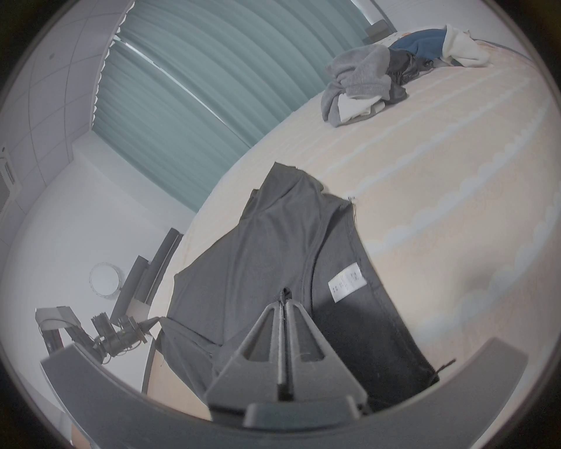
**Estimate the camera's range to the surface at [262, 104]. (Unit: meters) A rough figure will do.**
About 1.17 meters

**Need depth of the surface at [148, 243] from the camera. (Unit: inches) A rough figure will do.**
About 72 inches

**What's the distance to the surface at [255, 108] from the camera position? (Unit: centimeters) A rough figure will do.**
About 120 centimeters

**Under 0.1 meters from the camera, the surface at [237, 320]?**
No

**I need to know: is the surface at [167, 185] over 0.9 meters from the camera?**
Yes

